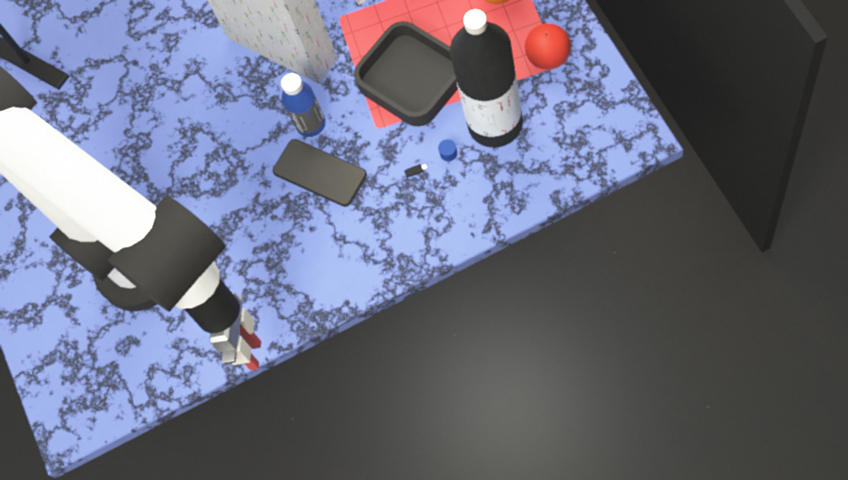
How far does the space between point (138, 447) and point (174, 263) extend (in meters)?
1.170

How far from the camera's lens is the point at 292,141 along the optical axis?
2.133m

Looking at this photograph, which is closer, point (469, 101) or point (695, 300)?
point (469, 101)

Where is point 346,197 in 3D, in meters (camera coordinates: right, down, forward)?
(-0.121, -0.066, 2.083)

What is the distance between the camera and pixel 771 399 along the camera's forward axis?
8.361 ft

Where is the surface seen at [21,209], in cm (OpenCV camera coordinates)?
(-65.3, -4.9, 216.5)

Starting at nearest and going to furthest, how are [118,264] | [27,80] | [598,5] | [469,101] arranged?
[118,264]
[469,101]
[27,80]
[598,5]

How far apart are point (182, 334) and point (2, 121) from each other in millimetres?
537

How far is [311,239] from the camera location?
6.801 ft

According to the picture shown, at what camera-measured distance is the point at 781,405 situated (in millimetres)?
2541

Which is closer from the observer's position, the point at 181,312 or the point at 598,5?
the point at 181,312

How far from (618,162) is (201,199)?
0.660 meters

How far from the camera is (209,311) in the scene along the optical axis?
1720 mm

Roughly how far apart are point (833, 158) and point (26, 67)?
1.578 meters

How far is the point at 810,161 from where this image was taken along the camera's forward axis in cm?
271.9

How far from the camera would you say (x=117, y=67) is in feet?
7.355

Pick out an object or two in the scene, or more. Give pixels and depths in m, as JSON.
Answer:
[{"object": "phone", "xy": [319, 172], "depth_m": 2.106}]

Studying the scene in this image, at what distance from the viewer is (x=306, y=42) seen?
2065mm
